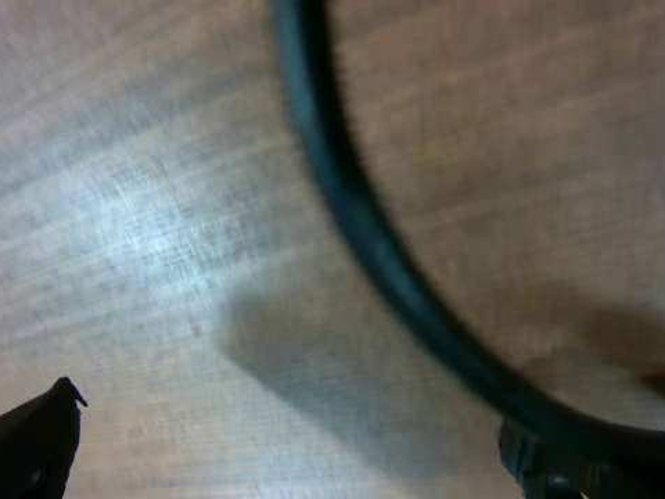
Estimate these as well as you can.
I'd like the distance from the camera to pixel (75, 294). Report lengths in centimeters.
about 12.9 centimeters

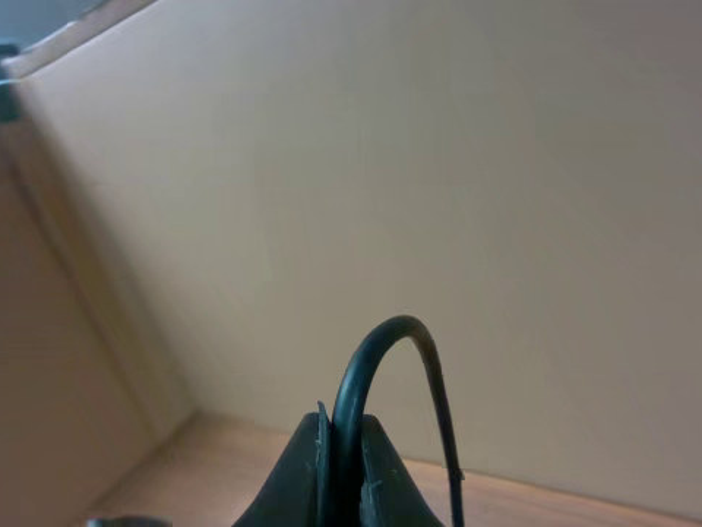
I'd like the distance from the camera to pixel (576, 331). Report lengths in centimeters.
about 52.6 centimeters

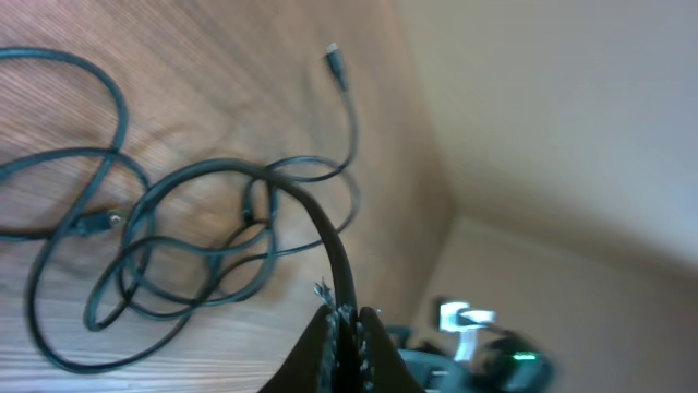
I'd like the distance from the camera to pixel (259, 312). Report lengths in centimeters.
about 44.0 centimeters

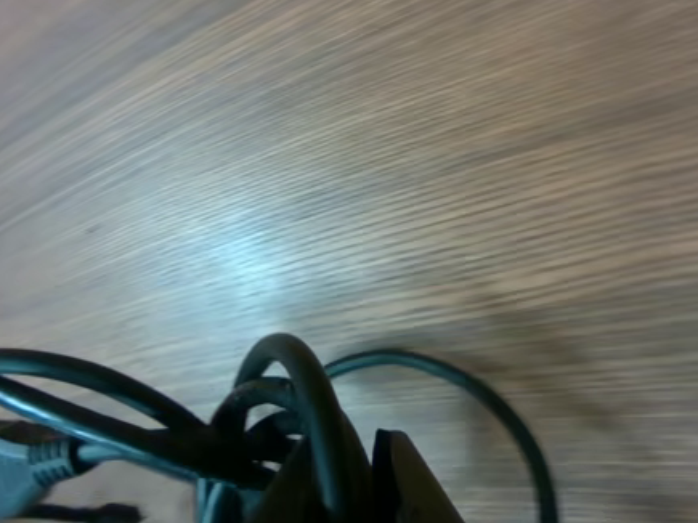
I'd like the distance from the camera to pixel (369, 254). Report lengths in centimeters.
about 19.9 centimeters

